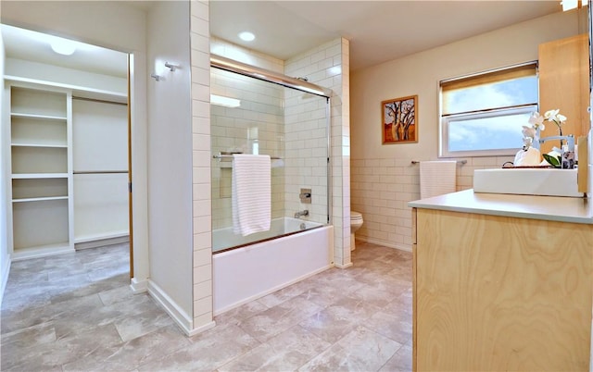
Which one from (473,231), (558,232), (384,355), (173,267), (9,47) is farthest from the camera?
(9,47)

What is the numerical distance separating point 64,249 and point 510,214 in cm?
433

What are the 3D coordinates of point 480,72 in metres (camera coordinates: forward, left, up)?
(2.88, -1.92, 1.18)

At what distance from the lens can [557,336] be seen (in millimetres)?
841

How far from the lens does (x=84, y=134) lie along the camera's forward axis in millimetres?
3625

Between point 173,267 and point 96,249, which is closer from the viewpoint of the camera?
point 173,267

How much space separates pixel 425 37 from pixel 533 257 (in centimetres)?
278

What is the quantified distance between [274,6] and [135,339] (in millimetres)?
2647

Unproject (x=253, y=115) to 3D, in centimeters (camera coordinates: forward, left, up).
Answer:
(303, 47, 78)

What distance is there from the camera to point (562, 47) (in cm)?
224

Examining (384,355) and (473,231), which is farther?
(384,355)

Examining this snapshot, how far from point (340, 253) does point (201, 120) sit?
1.92 meters

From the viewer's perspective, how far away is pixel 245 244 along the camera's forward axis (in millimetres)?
2154

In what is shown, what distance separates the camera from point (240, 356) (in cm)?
151

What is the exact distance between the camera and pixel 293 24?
261 cm

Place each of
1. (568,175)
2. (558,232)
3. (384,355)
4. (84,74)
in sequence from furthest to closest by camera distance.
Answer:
1. (84,74)
2. (384,355)
3. (568,175)
4. (558,232)

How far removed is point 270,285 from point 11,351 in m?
1.57

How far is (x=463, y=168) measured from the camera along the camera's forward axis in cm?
303

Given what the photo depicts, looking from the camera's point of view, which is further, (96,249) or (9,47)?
(96,249)

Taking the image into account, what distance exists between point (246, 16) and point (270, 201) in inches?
65.8

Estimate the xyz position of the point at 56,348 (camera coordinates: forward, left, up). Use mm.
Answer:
(1577, 1368, -929)

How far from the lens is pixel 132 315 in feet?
6.38

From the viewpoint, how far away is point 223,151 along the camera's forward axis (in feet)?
8.86
